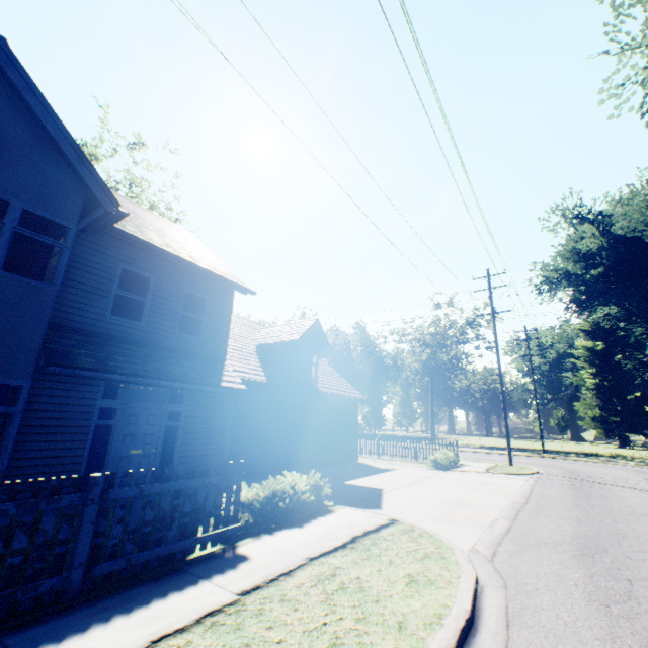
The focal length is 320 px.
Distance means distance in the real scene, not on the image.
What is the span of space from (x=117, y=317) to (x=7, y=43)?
5.93 metres

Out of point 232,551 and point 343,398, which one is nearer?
point 232,551

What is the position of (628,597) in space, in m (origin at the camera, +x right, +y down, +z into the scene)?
(3.84, 3.45, 4.09)

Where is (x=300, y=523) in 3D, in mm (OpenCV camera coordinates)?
(-461, 3872, 6273)

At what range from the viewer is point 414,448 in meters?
19.7

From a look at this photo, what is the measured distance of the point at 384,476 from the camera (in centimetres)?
1312

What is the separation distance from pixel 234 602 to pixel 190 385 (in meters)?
6.18

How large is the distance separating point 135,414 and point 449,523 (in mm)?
8357

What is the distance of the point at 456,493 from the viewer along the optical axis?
32.3ft

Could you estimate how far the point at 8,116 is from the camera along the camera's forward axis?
6652 millimetres

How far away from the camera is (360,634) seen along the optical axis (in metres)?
3.05

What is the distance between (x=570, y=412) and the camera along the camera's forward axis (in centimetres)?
7769

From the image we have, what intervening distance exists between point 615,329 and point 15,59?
72.8m

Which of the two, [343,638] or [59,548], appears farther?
[59,548]

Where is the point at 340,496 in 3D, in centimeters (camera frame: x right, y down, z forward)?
(47, 490, 920)

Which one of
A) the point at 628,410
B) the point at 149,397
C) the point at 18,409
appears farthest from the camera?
the point at 628,410

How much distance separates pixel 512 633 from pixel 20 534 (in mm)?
5170

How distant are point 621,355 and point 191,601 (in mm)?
66394

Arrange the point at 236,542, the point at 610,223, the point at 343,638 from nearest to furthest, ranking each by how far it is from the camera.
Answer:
the point at 343,638 → the point at 236,542 → the point at 610,223

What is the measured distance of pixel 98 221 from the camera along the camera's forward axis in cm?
796

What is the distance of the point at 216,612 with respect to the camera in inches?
130

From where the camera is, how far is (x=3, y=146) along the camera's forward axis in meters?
6.52

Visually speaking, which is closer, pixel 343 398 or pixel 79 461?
pixel 79 461
